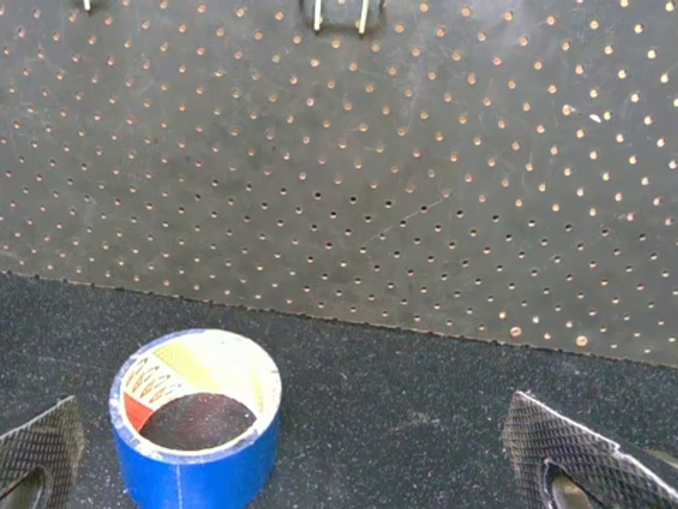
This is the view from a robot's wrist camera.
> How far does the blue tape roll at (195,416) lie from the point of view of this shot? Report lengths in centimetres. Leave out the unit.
28
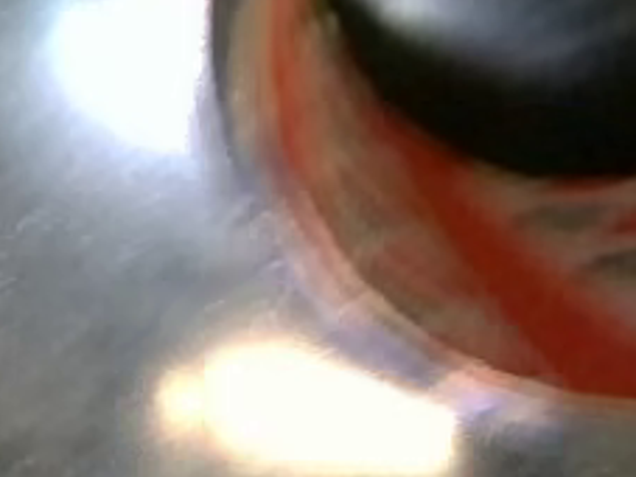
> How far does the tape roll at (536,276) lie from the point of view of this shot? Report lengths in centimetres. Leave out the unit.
13
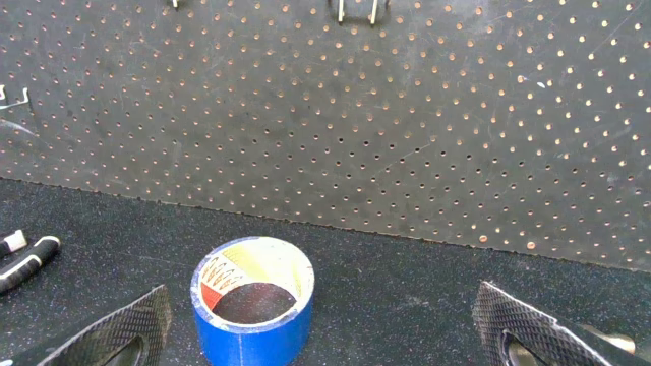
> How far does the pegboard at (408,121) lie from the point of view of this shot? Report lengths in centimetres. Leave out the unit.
33
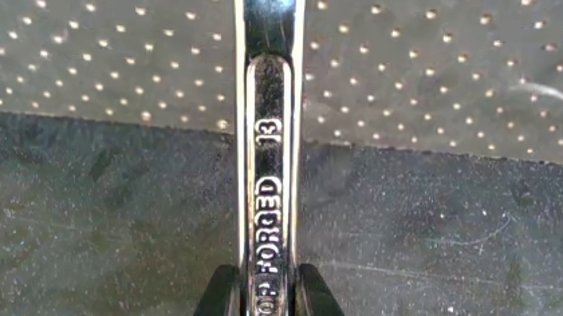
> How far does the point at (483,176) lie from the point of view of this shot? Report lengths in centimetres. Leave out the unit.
31
